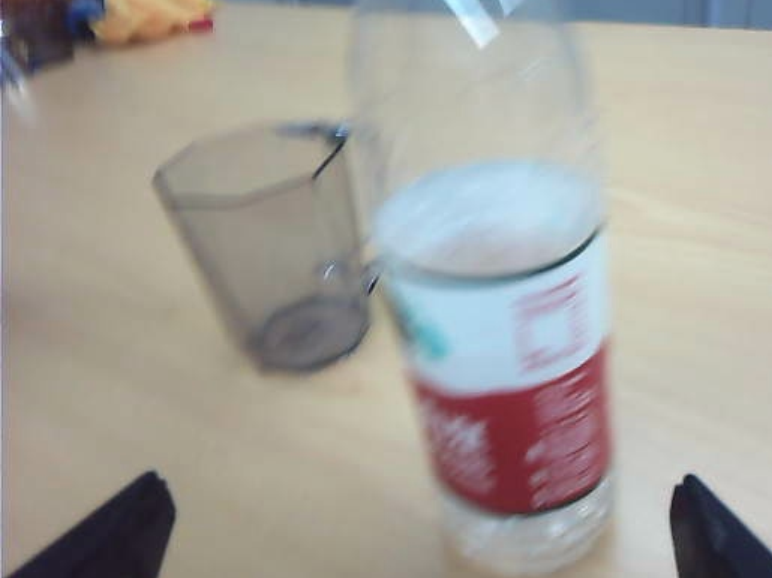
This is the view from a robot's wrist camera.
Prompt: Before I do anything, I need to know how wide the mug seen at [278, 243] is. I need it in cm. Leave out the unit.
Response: 7.0

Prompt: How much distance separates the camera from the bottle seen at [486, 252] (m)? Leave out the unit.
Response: 0.163

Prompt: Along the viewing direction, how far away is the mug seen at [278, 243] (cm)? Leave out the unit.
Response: 28.3

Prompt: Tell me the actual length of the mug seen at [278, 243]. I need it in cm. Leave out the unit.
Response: 11.7

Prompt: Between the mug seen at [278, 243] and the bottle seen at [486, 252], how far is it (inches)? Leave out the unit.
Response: 5.9

